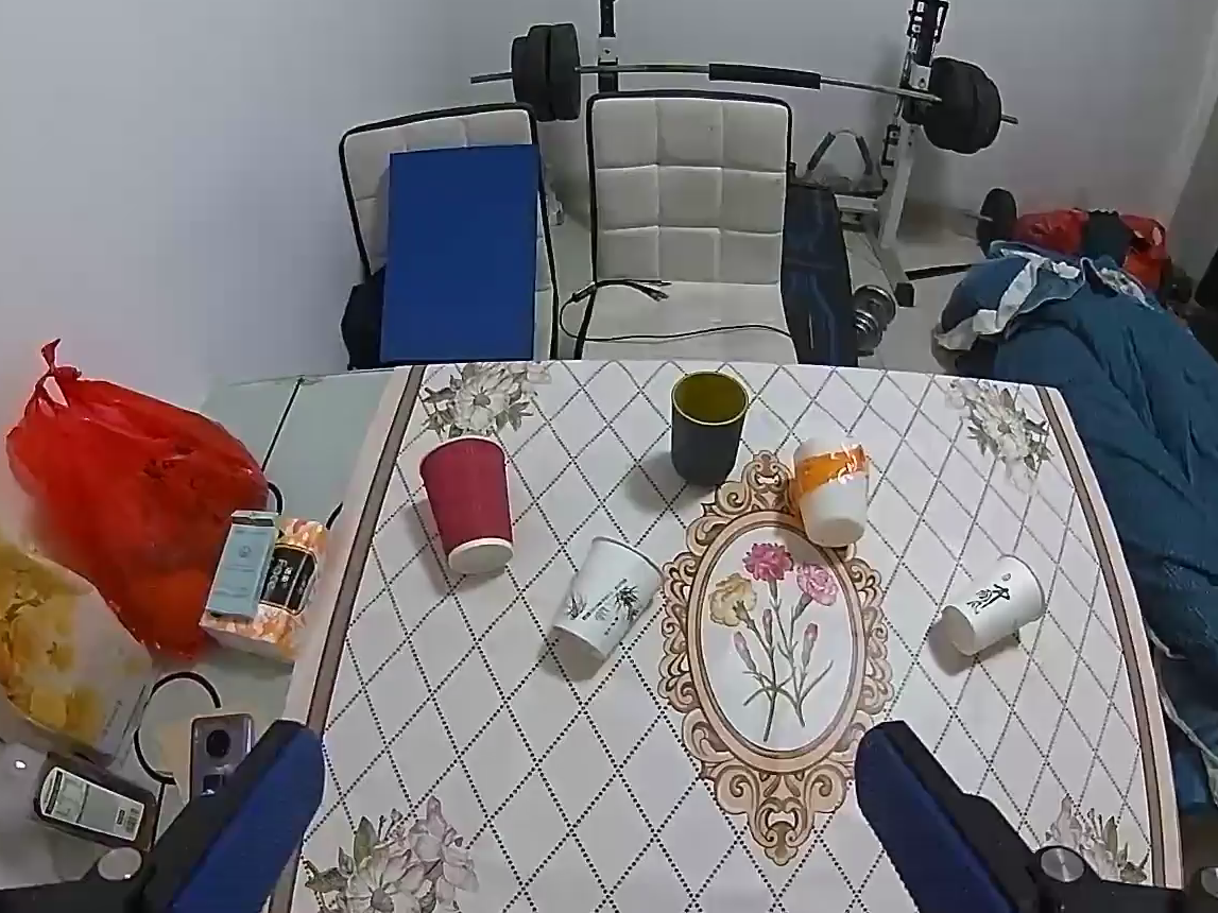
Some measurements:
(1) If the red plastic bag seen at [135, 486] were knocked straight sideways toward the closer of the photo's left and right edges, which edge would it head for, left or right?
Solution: left
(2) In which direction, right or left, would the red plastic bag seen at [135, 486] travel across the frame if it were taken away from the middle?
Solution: left
